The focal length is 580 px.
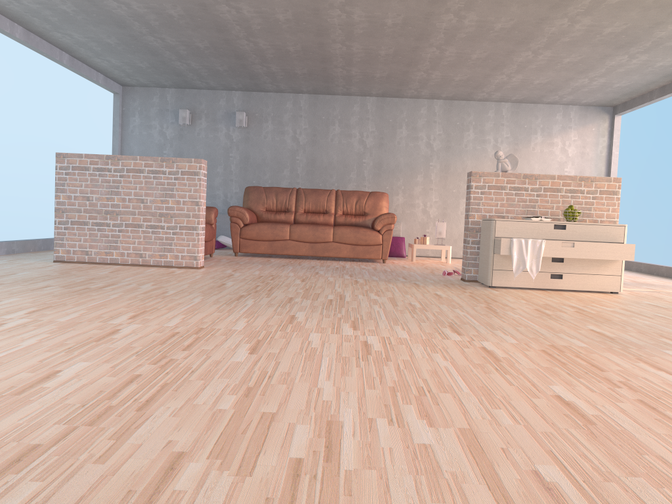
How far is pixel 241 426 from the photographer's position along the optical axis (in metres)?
1.51

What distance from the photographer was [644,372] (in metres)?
2.29

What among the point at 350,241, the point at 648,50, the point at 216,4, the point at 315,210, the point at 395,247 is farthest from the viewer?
the point at 395,247

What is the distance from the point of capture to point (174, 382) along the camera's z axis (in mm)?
1860

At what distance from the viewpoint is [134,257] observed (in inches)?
221

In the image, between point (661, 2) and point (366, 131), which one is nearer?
point (661, 2)

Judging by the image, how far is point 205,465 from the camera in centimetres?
126

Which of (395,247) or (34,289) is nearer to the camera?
(34,289)

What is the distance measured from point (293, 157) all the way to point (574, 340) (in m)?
6.84

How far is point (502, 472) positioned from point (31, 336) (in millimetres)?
1996

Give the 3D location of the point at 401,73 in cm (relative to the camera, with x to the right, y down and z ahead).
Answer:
(86, -232, 755)

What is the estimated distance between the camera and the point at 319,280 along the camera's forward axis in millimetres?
5097

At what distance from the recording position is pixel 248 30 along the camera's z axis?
609 centimetres

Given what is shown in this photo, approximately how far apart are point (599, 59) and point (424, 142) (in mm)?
3047

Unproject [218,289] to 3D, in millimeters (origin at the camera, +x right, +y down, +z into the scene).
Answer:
(-852, 268, 4211)

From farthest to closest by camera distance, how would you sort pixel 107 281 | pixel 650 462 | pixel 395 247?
pixel 395 247, pixel 107 281, pixel 650 462

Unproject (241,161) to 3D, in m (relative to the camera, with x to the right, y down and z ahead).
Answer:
(-1.49, -1.43, 9.18)

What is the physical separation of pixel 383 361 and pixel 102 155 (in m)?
4.30

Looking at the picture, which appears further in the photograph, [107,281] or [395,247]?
[395,247]

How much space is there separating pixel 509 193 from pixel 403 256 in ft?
11.3

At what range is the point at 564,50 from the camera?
20.6 ft

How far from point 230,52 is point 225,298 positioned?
421 cm

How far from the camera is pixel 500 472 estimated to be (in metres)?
1.29
